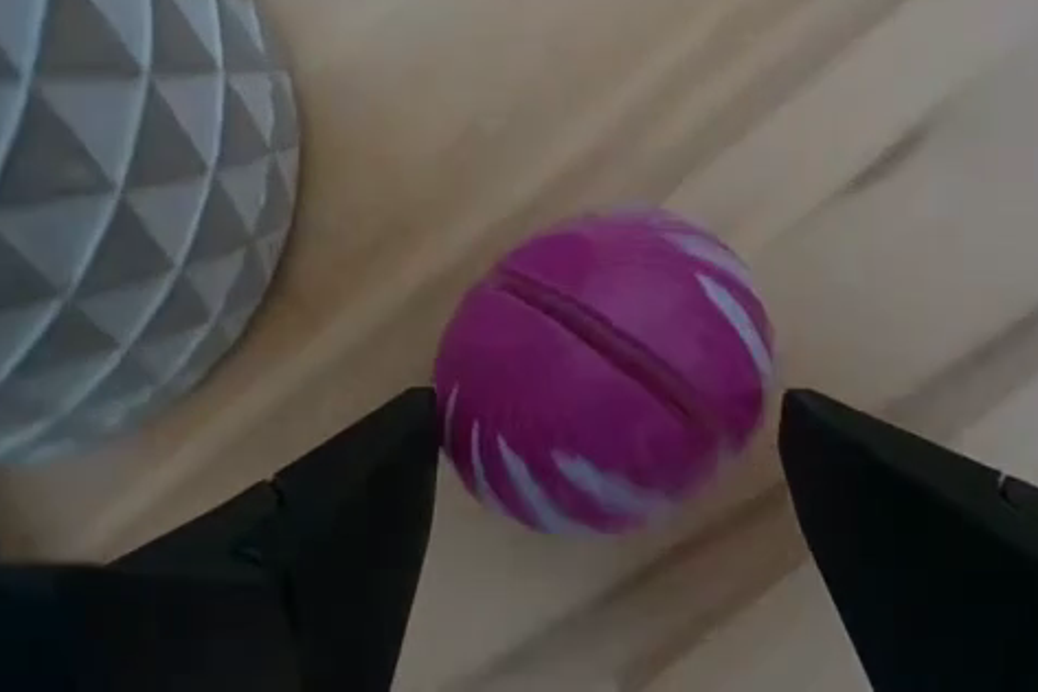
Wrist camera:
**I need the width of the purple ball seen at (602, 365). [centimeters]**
5.3 centimeters

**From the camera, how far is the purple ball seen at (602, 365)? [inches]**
3.8 inches

